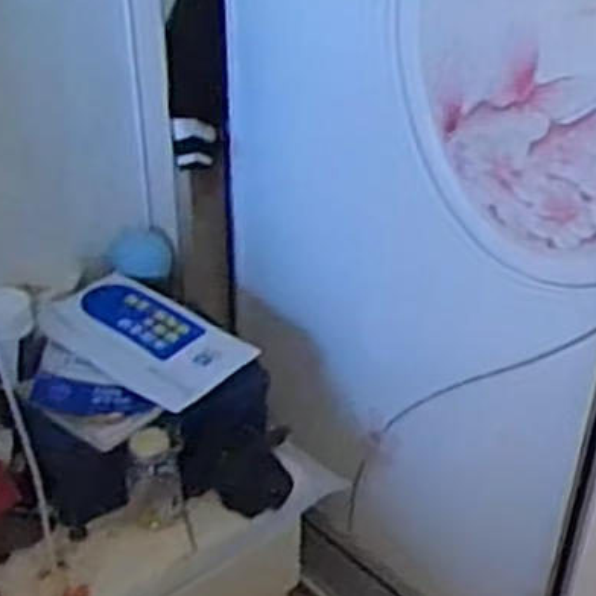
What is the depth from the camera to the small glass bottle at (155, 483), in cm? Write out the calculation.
Opposite edges: (155, 425), (155, 529)
True size across the view ≈ 9.8 cm
Size in pixels = 529 - 425 = 104 px
Focal length ≈ 980 px
Depth = focal length · true size / size in pixels = 980 · 9.8 / 104 = 92.3 cm
